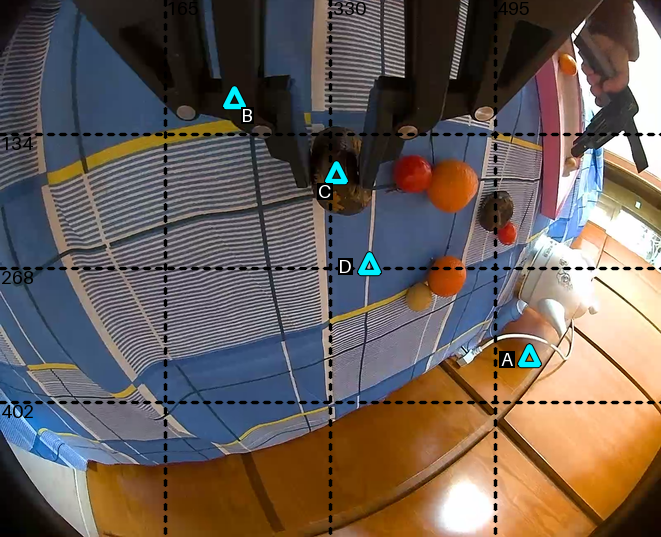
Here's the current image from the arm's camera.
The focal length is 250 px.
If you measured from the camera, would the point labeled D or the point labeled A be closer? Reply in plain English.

Of the point labeled D and the point labeled A, the shallower in depth is the point labeled D.

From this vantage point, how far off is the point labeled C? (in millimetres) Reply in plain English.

Looking through the camera, the point labeled C is about 121 mm away.

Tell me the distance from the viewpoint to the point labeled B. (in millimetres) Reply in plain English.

The distance between the camera and the point labeled B comes out to 62 mm.

